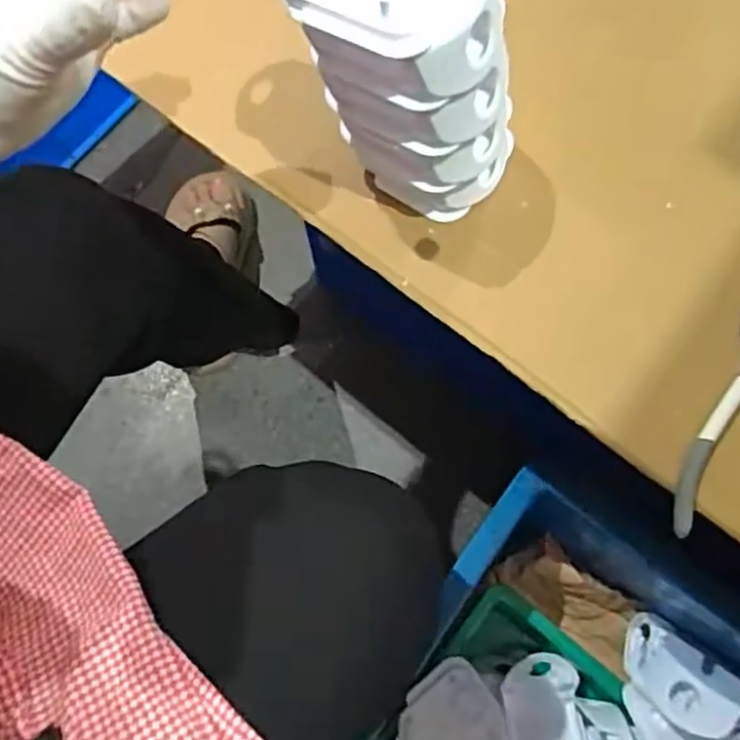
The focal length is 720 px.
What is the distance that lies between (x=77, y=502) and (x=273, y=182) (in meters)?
0.245

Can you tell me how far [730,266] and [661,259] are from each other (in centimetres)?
4.3

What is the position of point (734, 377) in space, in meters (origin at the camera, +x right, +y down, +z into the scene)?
(0.215, 0.004, 0.418)

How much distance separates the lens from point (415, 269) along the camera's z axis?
0.467 meters

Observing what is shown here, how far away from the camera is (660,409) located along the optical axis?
1.369 feet

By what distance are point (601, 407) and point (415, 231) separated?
0.539 ft

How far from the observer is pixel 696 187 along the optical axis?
46.5 centimetres

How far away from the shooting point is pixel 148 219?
509 mm

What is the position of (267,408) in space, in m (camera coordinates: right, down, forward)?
(-0.119, 0.044, 0.849)

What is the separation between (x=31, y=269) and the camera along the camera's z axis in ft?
1.334

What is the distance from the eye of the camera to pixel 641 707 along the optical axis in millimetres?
621

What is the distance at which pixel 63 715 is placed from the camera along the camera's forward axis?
327mm

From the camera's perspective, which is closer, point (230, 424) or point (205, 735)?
point (205, 735)

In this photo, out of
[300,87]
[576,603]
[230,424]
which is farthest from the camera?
[230,424]

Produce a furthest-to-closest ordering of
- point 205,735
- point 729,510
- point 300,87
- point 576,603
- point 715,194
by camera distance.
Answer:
point 576,603, point 300,87, point 715,194, point 729,510, point 205,735

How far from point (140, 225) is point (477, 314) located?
0.241 m

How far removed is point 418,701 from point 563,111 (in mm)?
494

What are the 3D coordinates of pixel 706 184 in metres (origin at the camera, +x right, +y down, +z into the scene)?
(0.224, -0.124, 0.465)

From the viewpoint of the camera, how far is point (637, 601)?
673 millimetres

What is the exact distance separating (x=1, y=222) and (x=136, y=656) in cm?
24.4

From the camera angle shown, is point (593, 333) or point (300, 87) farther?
point (300, 87)

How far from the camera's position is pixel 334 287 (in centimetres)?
88.1

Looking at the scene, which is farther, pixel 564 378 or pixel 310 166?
pixel 310 166
